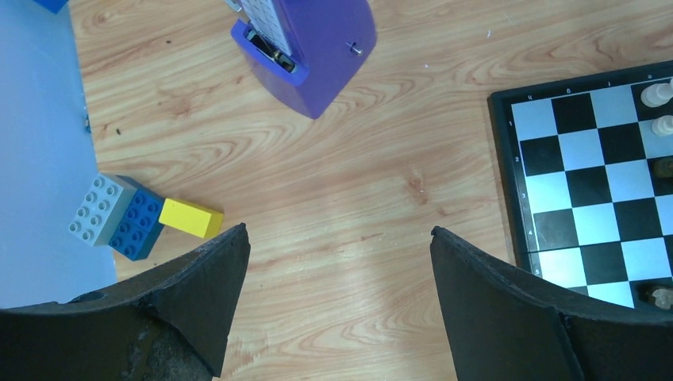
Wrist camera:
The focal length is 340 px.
5 cm: is the smooth yellow rectangular block at (192, 218) wider than that? Answer yes or no.
=> No
Guess how far the smooth yellow rectangular block at (192, 218) is from the lens. (Unit: cm) Roughly is fine. Reply in plain English.
=> Around 32 cm.
What is the depth value of the board at (580, 148) (cm)? Roughly is fine. Reply in plain English.
=> Approximately 29 cm.
Give me the longest visible dimension of the smooth yellow rectangular block at (192, 218). (Unit: cm) Roughly is fine. Reply in plain English.
=> Roughly 6 cm.
